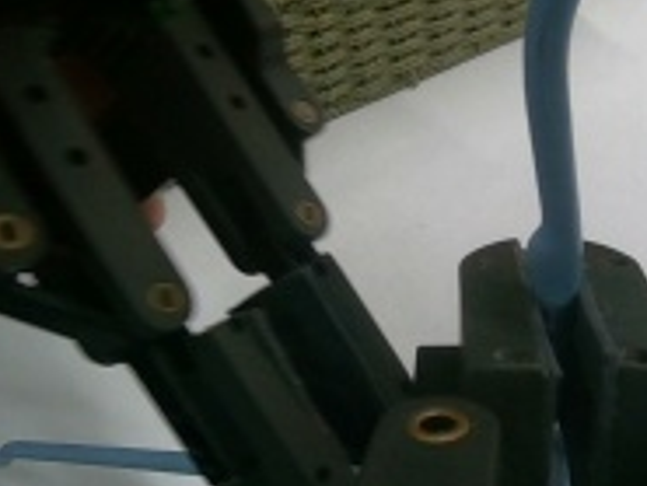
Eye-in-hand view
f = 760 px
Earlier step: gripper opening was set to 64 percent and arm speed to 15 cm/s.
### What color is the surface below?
White or light grey

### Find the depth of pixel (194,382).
0.129m.

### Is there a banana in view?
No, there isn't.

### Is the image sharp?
No, it is rather blurry and low in detail.

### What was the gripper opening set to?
64 percent

